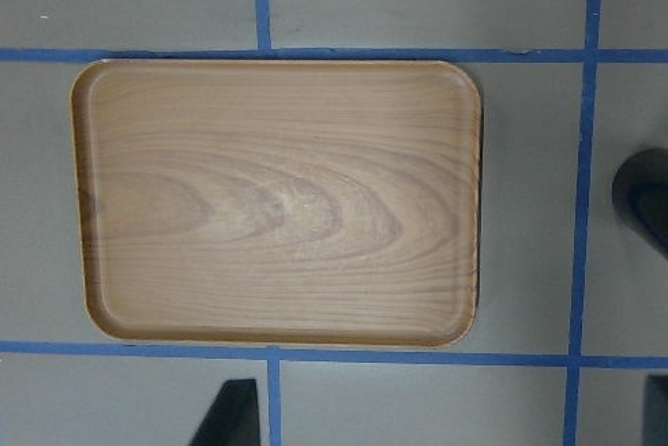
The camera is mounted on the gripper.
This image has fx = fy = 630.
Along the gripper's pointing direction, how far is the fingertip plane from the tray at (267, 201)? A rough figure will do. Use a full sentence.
The gripper's remaining advance to be level with the tray is 33 centimetres.
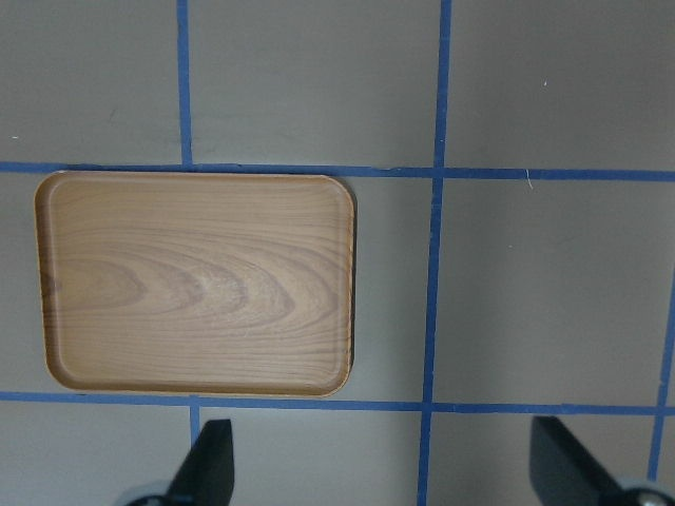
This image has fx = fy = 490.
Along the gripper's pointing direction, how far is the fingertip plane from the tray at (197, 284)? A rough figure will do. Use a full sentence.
The gripper's remaining advance to be level with the tray is 33 centimetres.
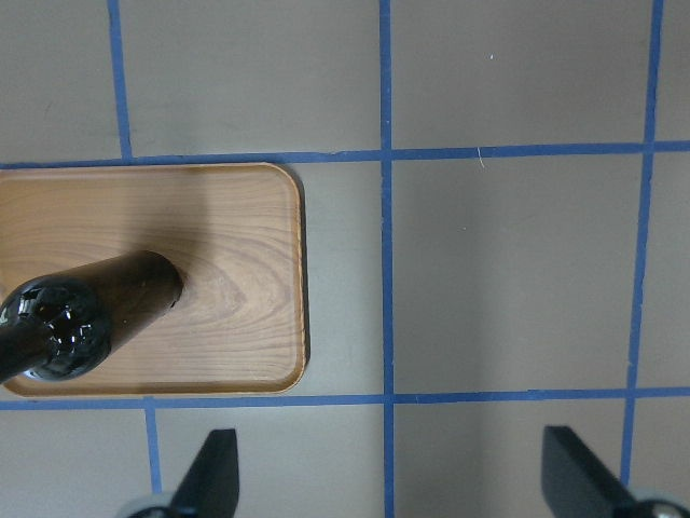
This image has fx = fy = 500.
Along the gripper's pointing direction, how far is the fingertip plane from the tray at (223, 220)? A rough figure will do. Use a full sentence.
The gripper's remaining advance to be level with the tray is 32 centimetres.
